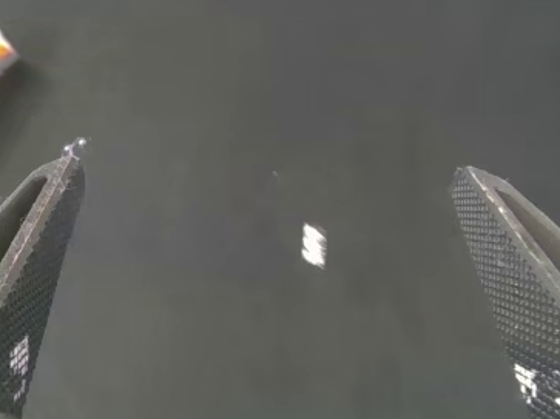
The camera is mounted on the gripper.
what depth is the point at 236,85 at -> 0.454 m
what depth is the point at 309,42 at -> 0.451 m
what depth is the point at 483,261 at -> 0.119 m
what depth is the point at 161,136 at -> 0.456 m
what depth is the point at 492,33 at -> 0.424 m
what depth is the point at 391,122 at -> 0.421 m
